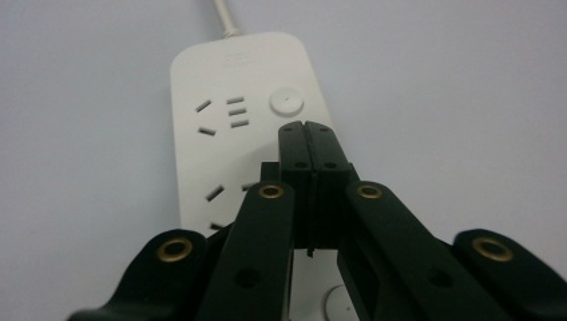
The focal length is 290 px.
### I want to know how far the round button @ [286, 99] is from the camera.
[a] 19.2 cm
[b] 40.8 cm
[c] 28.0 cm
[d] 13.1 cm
d

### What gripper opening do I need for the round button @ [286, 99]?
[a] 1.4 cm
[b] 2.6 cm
a

